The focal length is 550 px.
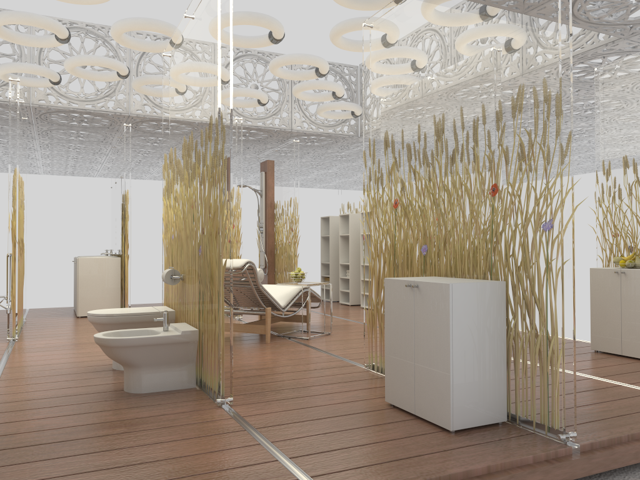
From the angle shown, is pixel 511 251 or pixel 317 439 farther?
pixel 511 251

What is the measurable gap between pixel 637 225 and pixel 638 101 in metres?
1.08

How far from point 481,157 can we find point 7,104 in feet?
21.6

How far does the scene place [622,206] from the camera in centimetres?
497

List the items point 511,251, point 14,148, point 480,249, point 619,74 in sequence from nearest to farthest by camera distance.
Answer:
point 511,251, point 480,249, point 619,74, point 14,148

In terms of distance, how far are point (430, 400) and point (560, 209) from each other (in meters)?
1.13

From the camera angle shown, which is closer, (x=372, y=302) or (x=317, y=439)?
(x=317, y=439)

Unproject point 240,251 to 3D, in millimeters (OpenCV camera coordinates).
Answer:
(-1027, 149, 7140)

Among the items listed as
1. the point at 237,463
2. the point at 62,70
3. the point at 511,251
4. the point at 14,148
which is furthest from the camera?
the point at 62,70

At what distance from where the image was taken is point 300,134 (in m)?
9.13

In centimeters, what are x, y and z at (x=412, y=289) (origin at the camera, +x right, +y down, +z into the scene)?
(50, 27, 296)

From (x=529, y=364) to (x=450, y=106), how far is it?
1514 millimetres

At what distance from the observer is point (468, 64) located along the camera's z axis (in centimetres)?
311

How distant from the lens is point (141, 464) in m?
2.31

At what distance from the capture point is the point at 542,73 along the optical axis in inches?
104

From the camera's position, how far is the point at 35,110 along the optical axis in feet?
24.7

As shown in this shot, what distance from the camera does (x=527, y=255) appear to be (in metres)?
2.71

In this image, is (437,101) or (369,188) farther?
(369,188)

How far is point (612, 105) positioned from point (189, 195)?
12.8ft

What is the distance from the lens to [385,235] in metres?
3.88

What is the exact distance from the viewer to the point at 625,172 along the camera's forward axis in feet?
16.2

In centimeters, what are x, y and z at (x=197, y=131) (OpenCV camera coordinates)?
(-80, -71, 362)

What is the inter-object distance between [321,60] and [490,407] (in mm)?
4663
